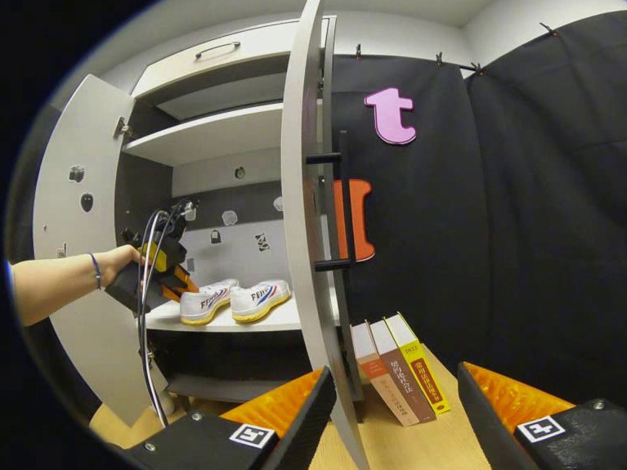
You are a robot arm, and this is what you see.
From the viewpoint of this photo, the surface at (x=436, y=77) is ninety-one centimetres away.
Judging by eye, the shoe cabinet @ (x=226, y=122) is fifty-two centimetres from the camera.
In the real scene, the shoe cabinet @ (x=226, y=122) and the surface at (x=375, y=176) are separated by fifty-seven centimetres, point to point.
In terms of distance to the camera, between the surface at (x=511, y=352) and the surface at (x=355, y=59) the larger belongs to the surface at (x=355, y=59).
The picture puts the surface at (x=385, y=204) at a depth of eighty-eight centimetres.
